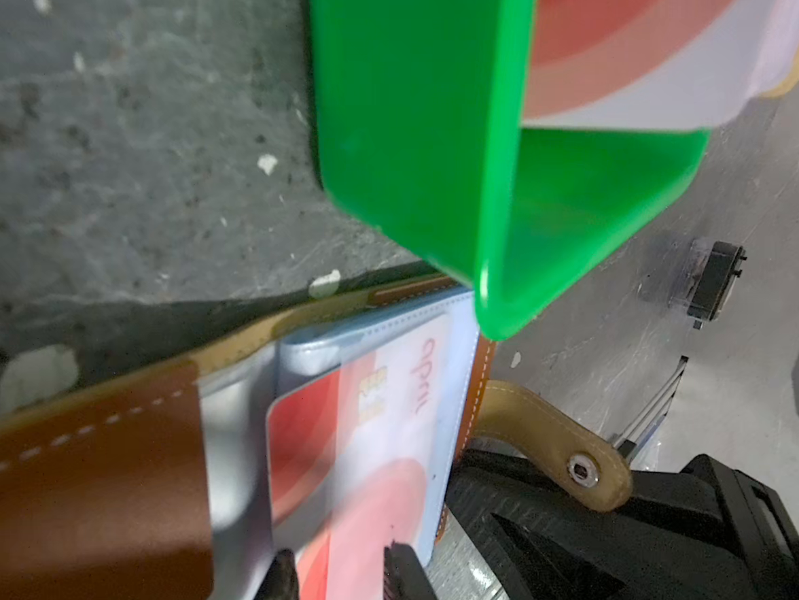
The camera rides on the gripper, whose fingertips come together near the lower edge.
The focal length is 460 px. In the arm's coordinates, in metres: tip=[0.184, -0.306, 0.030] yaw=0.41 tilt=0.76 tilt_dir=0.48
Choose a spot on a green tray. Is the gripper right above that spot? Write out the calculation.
Green tray: at (443, 159)
Going straight down, the gripper lands at: (309, 549)
Offset right in the picture ~ 0.002 m
Offset up in the picture ~ 0.079 m
Picture right, in the arm's axes = (cos(yaw), sin(yaw)) = (cos(0.41), sin(0.41)) = (0.917, 0.399)
Picture up, in the arm's axes = (-sin(yaw), cos(yaw)) = (-0.399, 0.917)
Move = offset right * picture right + offset up * picture up = 0.002 * (0.917, 0.399) + 0.079 * (-0.399, 0.917) = (-0.030, 0.073) m
Goal = tip + move = (0.184, -0.306) + (-0.030, 0.073) = (0.154, -0.233) m
Distance to move = sqrt((-0.030)**2 + 0.073**2) = 0.079 m
Lined up (within 0.02 m)? 0.079 >= 0.02, so no
